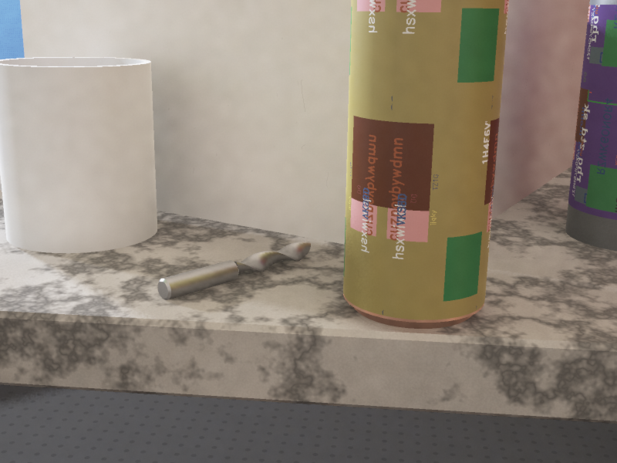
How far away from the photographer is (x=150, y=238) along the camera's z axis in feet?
1.25

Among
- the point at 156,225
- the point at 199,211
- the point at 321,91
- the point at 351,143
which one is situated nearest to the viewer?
the point at 351,143

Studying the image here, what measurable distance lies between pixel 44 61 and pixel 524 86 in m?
0.26

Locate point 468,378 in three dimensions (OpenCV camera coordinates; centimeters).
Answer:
(5.6, 5.1, 27.4)

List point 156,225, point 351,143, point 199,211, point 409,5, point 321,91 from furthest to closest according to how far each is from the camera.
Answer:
point 199,211
point 156,225
point 321,91
point 351,143
point 409,5

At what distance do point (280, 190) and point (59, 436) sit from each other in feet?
5.13

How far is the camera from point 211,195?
0.41m

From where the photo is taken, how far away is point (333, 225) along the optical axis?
378mm

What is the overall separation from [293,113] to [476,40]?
0.456 feet

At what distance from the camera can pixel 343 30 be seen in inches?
13.84

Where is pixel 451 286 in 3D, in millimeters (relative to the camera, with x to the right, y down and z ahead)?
(49, 19, 271)

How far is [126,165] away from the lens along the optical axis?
359 mm

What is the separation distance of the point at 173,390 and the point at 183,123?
0.17m

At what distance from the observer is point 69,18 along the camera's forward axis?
435mm

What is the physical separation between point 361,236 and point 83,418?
1.72 meters

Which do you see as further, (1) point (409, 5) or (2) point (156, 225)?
(2) point (156, 225)

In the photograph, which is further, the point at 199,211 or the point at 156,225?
the point at 199,211

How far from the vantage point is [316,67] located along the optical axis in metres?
0.36

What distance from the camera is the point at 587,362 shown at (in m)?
0.27

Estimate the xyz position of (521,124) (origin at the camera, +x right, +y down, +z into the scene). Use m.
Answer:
(0.121, -0.061, 0.448)

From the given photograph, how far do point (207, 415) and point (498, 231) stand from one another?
1569 mm

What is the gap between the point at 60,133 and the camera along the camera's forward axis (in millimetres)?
342

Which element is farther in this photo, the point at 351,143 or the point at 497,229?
the point at 497,229
